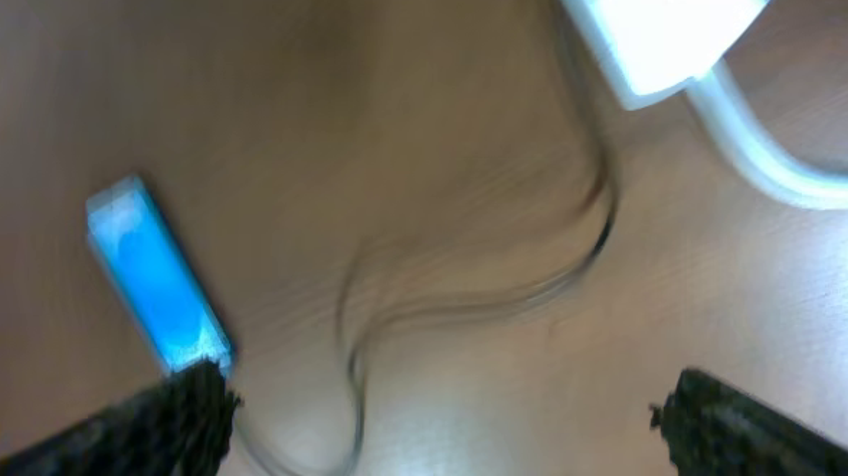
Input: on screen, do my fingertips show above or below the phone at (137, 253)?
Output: In the photo, the fingertips are below the phone at (137, 253).
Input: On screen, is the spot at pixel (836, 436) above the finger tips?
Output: No.
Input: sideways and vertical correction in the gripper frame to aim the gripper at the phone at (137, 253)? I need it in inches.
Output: To line the gripper up with the phone at (137, 253) in its own frame, it should move 10 inches to the left and 4 inches down.
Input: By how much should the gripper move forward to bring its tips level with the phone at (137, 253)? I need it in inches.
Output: 10 inches more.
